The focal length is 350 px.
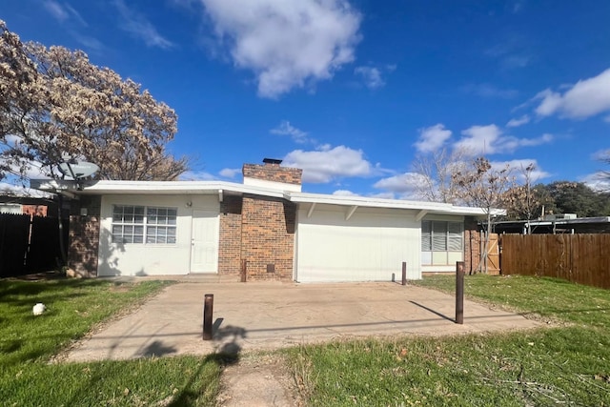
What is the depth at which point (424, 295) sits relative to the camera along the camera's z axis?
890cm

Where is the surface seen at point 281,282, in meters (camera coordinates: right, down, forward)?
(-0.71, 2.42, 10.72)

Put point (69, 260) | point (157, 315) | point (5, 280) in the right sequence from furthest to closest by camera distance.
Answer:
point (69, 260) > point (5, 280) > point (157, 315)

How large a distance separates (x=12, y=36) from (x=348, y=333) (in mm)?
10701

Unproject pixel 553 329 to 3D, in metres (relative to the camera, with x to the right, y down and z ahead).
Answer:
(4.13, 2.09, 5.84)

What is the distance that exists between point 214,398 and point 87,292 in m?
6.23

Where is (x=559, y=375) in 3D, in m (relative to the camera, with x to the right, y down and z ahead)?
(2.88, 1.94, 3.97)

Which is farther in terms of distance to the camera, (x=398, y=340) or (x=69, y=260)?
(x=69, y=260)

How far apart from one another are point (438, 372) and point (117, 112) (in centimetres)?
1450

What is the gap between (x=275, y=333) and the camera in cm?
538

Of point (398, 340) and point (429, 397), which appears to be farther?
point (398, 340)

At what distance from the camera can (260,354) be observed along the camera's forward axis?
14.6 ft

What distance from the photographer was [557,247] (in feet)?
41.8

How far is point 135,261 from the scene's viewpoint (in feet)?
35.9

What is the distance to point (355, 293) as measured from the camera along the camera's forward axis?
9.20m

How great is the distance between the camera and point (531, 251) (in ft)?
45.2

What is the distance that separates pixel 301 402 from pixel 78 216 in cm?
993

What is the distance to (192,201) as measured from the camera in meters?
11.4

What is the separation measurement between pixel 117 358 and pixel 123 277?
7163mm

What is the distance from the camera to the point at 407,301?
807cm

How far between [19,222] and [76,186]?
273 centimetres

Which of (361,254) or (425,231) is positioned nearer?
(361,254)

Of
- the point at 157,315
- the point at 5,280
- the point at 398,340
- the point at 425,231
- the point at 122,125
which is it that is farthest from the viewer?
the point at 122,125
